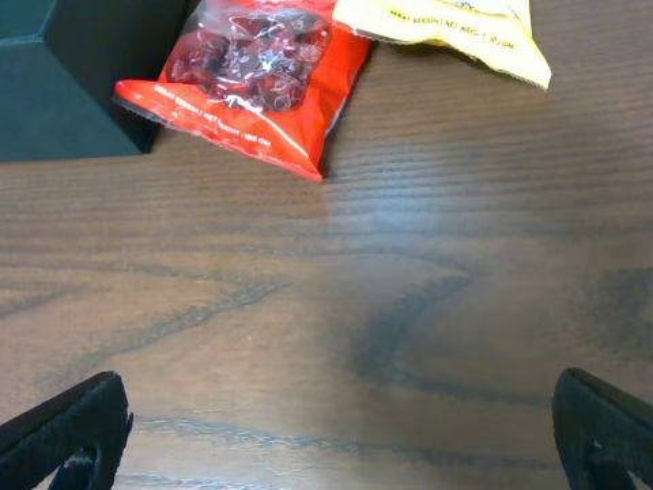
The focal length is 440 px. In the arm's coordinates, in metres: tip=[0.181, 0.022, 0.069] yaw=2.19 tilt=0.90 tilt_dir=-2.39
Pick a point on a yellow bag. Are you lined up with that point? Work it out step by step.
Yellow bag: pixel (480, 26)
Going straight down, the gripper lands at: (370, 429)
Error right in the image ≈ 0.062 m
Error up in the image ≈ 0.175 m
Image right, in the arm's axes = (cos(yaw), sin(yaw)) = (cos(2.19), sin(2.19)) = (-0.580, 0.814)
Image up, in the arm's axes = (-sin(yaw), cos(yaw)) = (-0.814, -0.580)
Move = error right × image right + error up × image up = 0.062 × (-0.580, 0.814) + 0.175 × (-0.814, -0.580) = (-0.178, -0.051) m
New position = tip + move = (0.181, 0.022) + (-0.178, -0.051) = (0.003, -0.029) m
Distance to move = √((-0.178)² + (-0.051)²) = 0.185 m
Lined up (within 0.02 m)? 0.185 ≥ 0.02, so no
